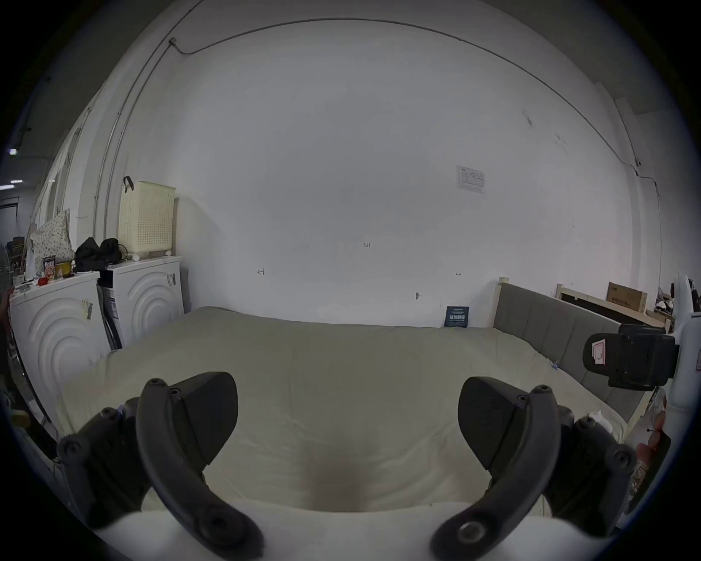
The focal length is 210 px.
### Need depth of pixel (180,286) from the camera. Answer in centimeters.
109.3

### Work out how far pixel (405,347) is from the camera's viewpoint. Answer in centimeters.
92.8

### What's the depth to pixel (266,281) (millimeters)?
1225

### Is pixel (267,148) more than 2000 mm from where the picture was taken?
No.

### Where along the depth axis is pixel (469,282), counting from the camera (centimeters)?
122.4

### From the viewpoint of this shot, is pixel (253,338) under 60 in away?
Yes.

